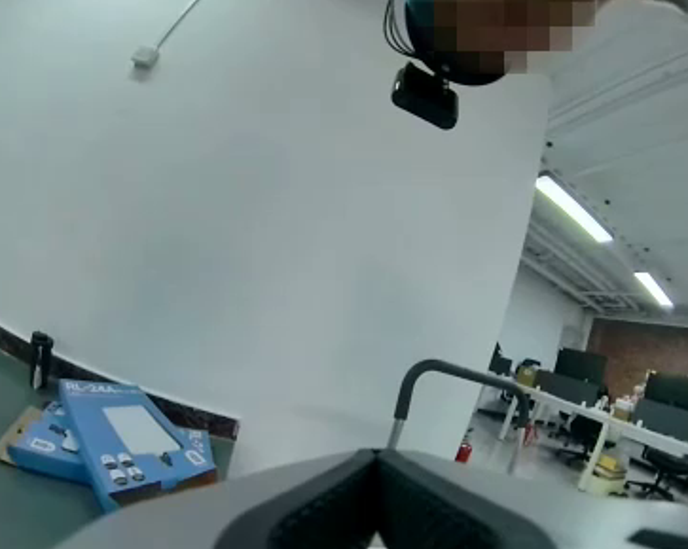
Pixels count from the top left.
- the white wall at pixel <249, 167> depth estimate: 39.0 inches
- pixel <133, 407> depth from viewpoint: 27.8 inches
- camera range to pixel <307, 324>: 40.0 inches
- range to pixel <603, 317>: 154.1 inches
